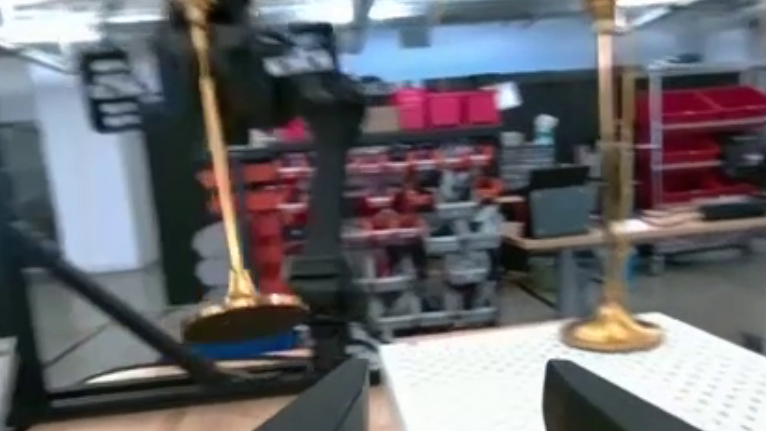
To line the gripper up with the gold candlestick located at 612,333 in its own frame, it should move 129 mm right and 113 mm down.
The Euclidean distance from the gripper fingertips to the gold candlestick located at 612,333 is 307 mm.
